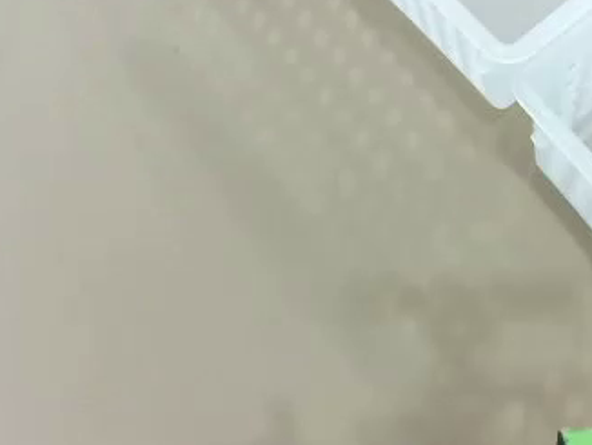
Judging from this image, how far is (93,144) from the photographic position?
0.957 feet

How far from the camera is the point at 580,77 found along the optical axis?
7.81 inches

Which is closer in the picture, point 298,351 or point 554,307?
point 554,307

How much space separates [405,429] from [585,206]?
10.5 centimetres

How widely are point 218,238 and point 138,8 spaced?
122 millimetres

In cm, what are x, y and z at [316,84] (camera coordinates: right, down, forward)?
(0.8, -5.7, 26.9)

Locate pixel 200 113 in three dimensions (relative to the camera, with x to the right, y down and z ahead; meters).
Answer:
(-0.041, -0.047, 0.280)

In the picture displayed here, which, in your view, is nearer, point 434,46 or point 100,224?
point 434,46

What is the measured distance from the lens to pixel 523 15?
9.79 inches

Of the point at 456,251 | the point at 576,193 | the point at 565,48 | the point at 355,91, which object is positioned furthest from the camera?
the point at 355,91

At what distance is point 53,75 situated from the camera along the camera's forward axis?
1.003 ft

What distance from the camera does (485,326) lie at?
0.770ft

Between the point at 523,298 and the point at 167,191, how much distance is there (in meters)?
0.151

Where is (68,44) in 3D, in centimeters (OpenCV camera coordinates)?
(-11.3, -9.0, 30.7)

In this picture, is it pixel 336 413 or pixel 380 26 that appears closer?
pixel 336 413

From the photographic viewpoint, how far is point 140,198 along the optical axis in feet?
0.919

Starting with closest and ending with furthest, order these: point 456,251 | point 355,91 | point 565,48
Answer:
point 565,48
point 456,251
point 355,91

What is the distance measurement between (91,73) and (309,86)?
108 mm

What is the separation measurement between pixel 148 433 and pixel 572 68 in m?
0.213

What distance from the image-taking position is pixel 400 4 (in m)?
0.256

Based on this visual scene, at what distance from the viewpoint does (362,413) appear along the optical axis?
0.240 meters

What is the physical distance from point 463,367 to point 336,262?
63 mm

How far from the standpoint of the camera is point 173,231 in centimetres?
27.3
